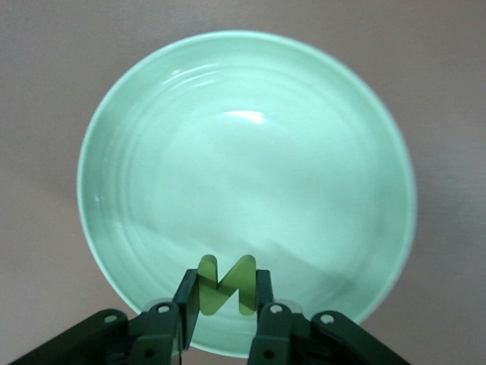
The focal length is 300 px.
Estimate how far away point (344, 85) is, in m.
0.151
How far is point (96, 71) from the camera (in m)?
0.191
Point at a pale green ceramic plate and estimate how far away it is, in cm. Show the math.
Position in the image: (153, 137)
Opposite edges: (78, 166), (414, 182)
Span in the image = √((414 − 78)² + (182 − 166)²) = 336 px
Real span ≈ 19.2 cm
Depth = focal length × real span / span in the image = 300 × 19.2 / 336 = 17.1 cm
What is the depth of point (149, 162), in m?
0.194
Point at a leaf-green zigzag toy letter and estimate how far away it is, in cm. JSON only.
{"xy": [225, 284], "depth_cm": 14.9}
